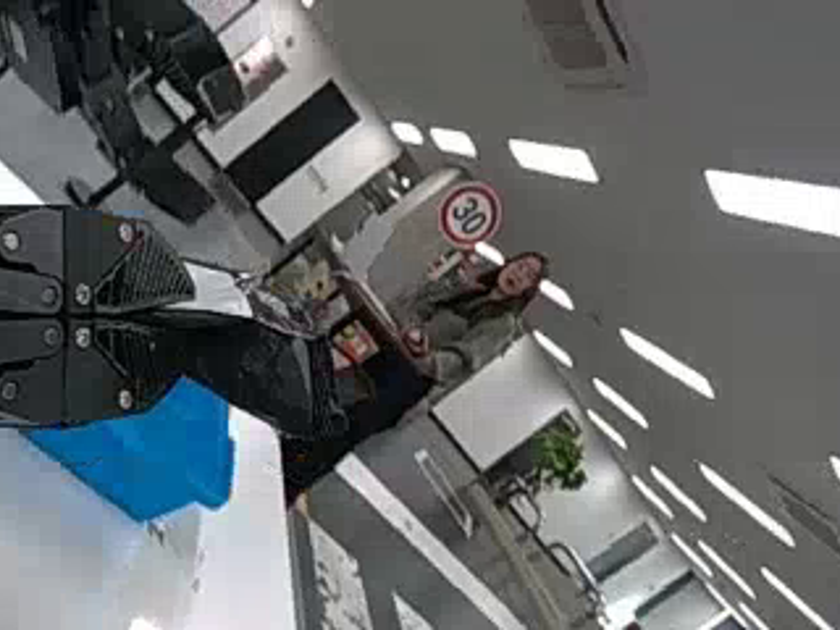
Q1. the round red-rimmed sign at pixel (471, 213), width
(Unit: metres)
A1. 0.46 meters wide.

